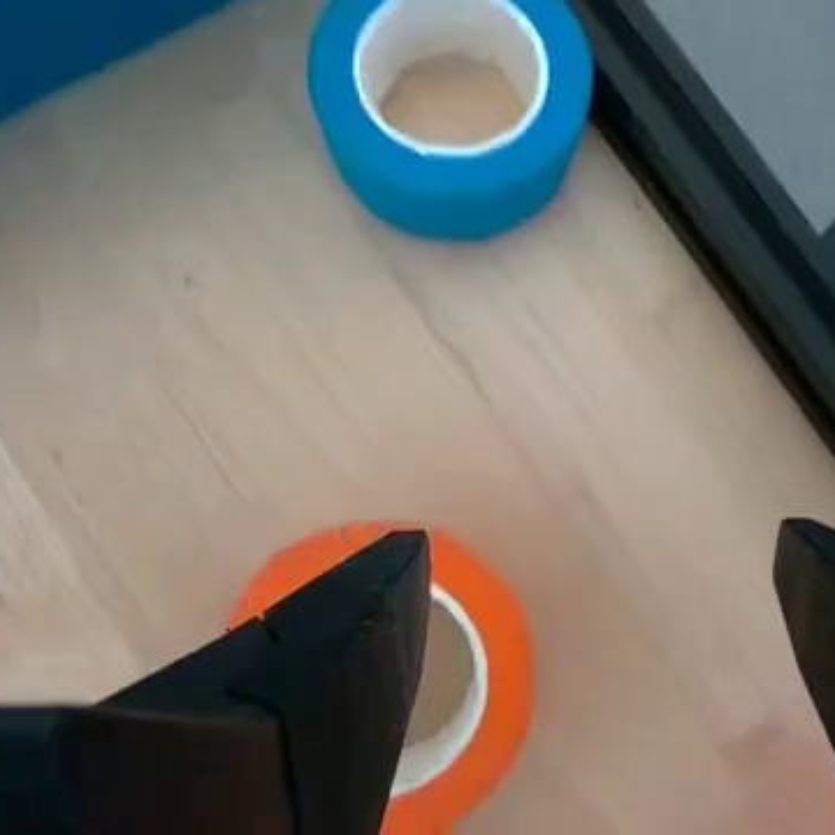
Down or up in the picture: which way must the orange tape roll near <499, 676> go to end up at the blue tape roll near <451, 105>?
up
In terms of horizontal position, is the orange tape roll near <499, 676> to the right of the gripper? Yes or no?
no
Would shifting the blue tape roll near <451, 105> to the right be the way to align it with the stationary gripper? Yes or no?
yes
